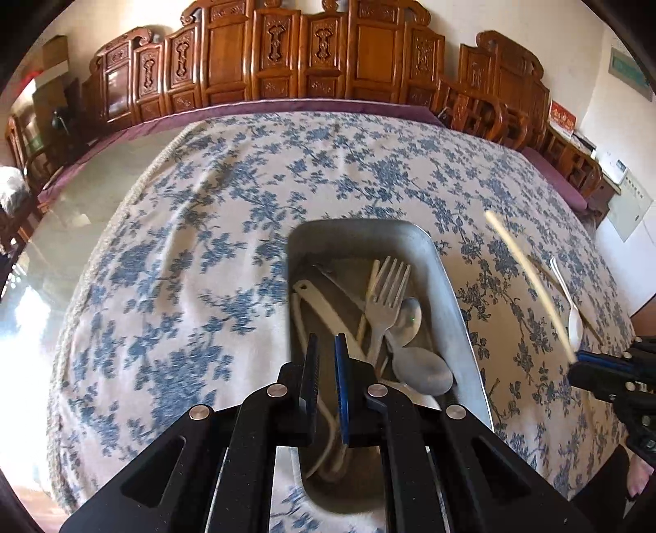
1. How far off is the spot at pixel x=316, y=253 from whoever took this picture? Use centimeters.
22.9 centimeters
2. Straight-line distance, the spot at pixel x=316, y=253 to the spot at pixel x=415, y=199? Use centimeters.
18.5 centimeters
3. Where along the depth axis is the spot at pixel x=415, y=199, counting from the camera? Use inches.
12.8 inches
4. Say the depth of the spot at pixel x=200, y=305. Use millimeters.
212 millimeters
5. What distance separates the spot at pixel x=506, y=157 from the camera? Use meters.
0.510 meters
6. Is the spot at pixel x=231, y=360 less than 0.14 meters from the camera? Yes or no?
No
